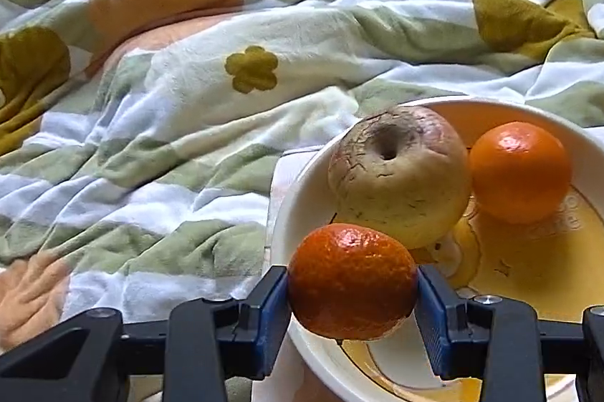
Switching sharp focus from the small orange located at (519,171) to the small mandarin located at (352,282), should the focus distance move farther or nearer?
Answer: nearer
After rotating the image a quarter turn to the left, would the small mandarin located at (352,282) sit below or above the small orange located at (519,171)?
Answer: below
Suppose an object were set at the exact midpoint of the wrinkled yellowish apple and the small orange located at (519,171). Would it show up left of the wrinkled yellowish apple in the image?
Answer: no
Scanning this photo from bottom to top, which do you reach first, the small mandarin located at (352,282) or the small orange located at (519,171)?
Answer: the small mandarin
Sweeping a ruler's edge bottom-to-top across the picture, which object does it meet first, the small orange located at (519,171) or the small mandarin located at (352,282)?
Answer: the small mandarin
